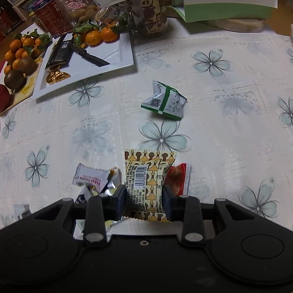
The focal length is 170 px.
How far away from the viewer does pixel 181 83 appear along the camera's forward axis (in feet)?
0.90

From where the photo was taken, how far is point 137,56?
12.18 inches

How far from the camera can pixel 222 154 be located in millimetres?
230

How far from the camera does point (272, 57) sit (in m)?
0.26

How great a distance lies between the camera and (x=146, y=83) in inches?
11.29

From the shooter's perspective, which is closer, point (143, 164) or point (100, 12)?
point (143, 164)

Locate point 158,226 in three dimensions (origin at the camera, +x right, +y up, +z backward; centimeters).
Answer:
(1.7, -11.3, -21.8)

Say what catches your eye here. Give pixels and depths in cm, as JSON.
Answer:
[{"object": "knife", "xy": [91, 57], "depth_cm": 31.6}, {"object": "white plate", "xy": [116, 60], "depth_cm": 31.2}, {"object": "yellow-and-brown patterned snack packet", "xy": [147, 180], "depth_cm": 13.6}, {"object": "green-and-white packet", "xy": [164, 101], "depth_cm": 23.5}]

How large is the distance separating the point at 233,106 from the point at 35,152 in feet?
1.25

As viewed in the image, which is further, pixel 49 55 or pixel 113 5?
pixel 49 55

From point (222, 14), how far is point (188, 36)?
0.327 feet

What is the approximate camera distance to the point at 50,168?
0.28 metres

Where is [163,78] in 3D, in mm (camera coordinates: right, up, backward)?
(31, 123, -284)

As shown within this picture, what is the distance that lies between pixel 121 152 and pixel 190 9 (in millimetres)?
313

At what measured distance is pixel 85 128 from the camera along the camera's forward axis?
0.928 feet

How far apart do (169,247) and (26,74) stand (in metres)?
0.56

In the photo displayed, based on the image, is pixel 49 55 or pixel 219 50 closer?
pixel 219 50

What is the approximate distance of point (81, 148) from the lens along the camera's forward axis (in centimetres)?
27.4
